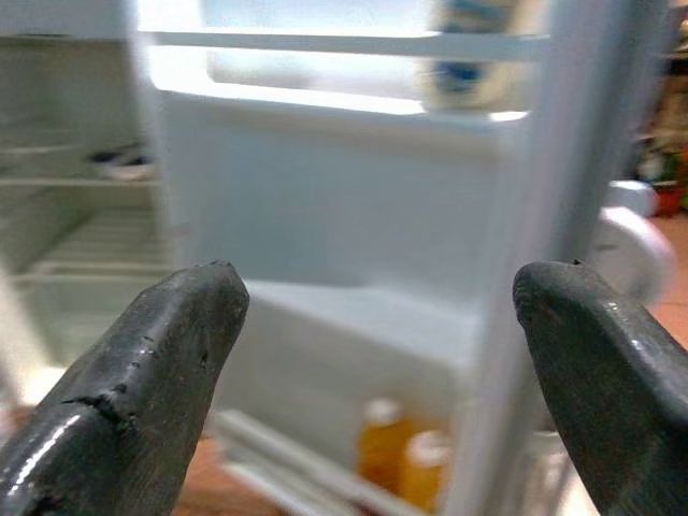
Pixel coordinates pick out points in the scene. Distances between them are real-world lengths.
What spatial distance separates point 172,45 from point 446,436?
46.8 centimetres

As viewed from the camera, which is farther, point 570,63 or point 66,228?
point 66,228

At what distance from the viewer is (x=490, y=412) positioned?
1.193 ft

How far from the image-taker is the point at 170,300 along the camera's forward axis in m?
0.073

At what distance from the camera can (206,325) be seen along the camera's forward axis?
0.081m

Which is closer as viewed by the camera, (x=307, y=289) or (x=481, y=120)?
(x=481, y=120)

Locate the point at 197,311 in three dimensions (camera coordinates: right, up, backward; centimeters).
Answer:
(-2.5, -1.0, -7.6)

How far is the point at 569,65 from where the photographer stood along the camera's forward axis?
243mm

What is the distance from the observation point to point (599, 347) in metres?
0.069

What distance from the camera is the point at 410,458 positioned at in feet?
1.578

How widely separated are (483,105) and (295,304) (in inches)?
10.60

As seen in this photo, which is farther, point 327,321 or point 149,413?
point 327,321

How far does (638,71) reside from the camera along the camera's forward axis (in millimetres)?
227

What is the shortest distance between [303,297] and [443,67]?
27.0 centimetres

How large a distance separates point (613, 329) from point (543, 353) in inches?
0.90

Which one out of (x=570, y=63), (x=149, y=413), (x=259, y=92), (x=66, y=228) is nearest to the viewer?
(x=149, y=413)

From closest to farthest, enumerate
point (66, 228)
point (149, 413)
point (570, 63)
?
point (149, 413) < point (570, 63) < point (66, 228)

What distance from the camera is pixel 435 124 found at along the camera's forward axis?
301 mm

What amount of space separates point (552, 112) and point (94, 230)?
2.862ft

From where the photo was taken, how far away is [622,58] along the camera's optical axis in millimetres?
228

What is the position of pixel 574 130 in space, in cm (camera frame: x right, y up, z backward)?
(14.0, 7.4, -25.6)

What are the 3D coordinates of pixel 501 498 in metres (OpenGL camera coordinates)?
(0.157, -0.239, -0.419)

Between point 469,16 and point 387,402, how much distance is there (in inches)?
14.91
